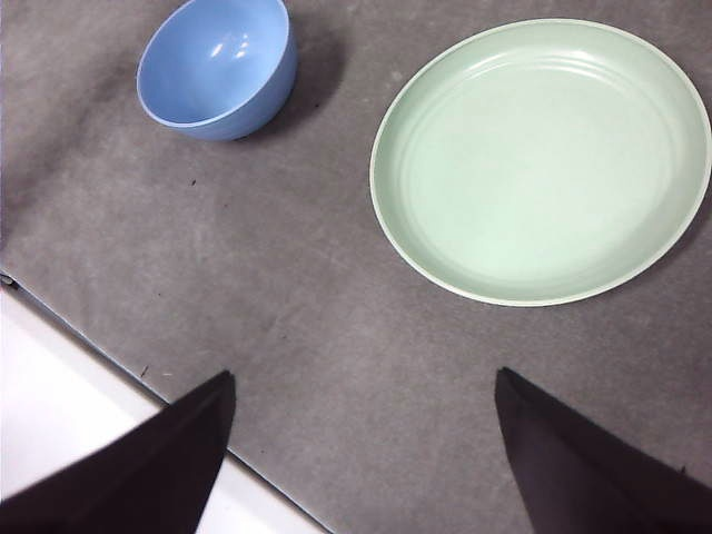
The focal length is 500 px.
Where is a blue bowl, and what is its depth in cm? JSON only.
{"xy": [218, 63], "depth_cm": 45.0}
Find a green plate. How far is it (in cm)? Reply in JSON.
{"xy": [540, 158], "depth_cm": 33.2}
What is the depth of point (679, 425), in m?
0.260
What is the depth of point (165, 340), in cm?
37.7
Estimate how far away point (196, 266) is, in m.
0.392
